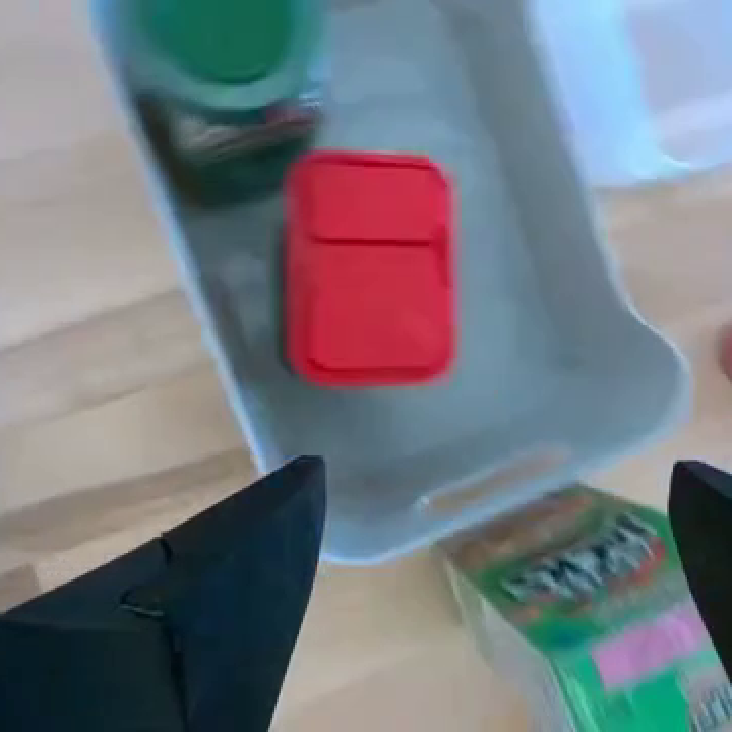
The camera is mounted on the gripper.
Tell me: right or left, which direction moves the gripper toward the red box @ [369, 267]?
left
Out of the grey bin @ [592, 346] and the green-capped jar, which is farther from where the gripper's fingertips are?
grey bin
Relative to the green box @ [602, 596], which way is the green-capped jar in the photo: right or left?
left
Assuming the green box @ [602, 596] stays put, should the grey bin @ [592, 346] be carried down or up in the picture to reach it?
down
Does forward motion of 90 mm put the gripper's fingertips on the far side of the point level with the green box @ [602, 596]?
Yep
